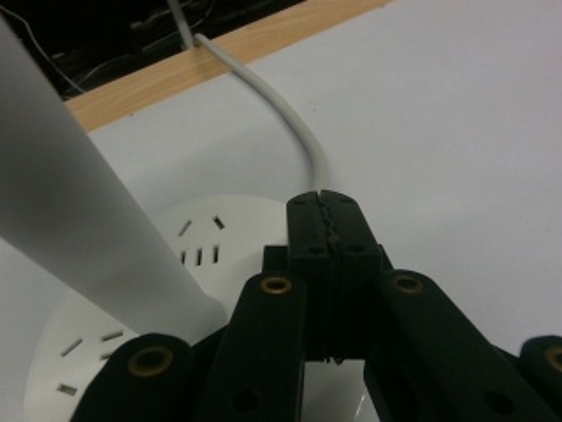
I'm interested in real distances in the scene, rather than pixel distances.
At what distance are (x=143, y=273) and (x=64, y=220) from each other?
0.080 feet

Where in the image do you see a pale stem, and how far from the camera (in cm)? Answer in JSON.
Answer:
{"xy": [25, 176], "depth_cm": 5.9}

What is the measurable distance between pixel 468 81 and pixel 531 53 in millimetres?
43

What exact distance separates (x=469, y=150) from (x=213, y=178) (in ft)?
0.42

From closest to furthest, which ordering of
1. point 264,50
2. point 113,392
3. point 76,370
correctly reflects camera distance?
point 113,392, point 76,370, point 264,50

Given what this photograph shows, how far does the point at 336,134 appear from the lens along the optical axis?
0.671 ft

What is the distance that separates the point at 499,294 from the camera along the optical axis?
0.14m

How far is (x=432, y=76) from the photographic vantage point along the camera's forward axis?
0.22 m

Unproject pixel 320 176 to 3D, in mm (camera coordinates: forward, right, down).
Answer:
(186, 19, -17)

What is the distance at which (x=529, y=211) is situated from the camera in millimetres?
155

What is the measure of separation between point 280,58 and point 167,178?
0.12 metres

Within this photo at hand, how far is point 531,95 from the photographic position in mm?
195

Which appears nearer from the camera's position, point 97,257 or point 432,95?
point 97,257

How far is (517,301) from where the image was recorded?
0.13 metres

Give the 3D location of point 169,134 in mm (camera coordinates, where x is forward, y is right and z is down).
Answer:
(232, -68, -47)

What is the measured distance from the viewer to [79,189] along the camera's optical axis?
6.7cm

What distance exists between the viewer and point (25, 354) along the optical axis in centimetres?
15.9

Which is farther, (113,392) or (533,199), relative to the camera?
(533,199)
